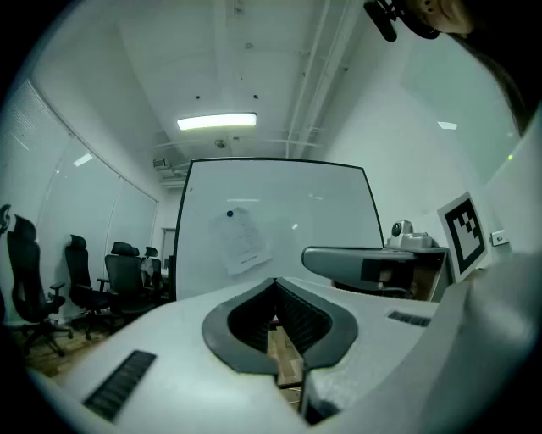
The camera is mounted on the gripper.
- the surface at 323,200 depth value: 71 cm
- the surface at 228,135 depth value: 248 cm
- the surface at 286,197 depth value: 69 cm
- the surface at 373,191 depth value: 128 cm
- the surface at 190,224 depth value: 60 cm
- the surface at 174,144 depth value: 223 cm
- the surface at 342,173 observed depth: 79 cm
